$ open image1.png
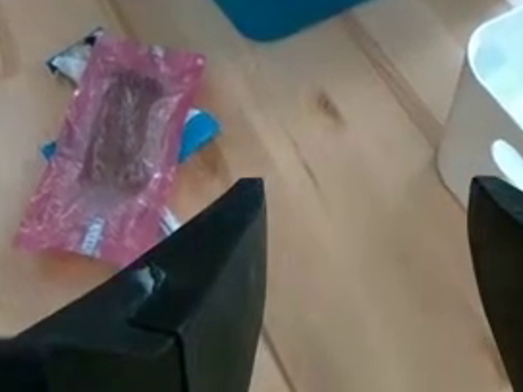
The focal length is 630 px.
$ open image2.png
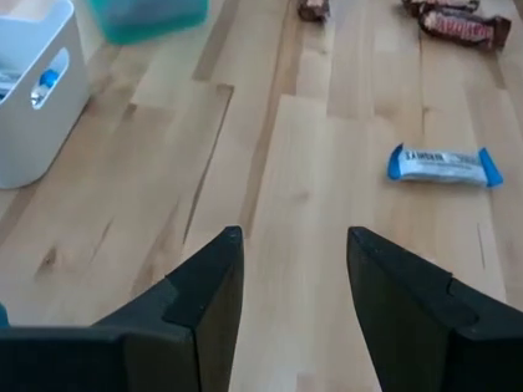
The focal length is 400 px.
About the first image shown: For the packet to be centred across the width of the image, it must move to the right.
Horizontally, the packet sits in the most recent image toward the right.
